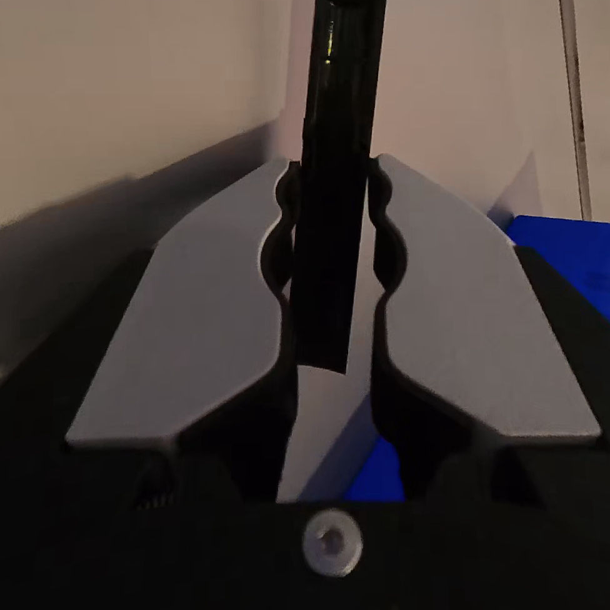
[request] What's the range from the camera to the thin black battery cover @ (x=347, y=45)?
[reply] 11.5 cm
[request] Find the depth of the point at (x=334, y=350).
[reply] 14.8 cm
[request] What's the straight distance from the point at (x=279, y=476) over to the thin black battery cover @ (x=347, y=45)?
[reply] 14.2 cm
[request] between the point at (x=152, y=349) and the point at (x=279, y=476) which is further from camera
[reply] the point at (x=279, y=476)
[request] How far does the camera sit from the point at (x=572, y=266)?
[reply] 24.2 cm
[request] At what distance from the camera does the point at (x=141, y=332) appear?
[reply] 8.3 cm
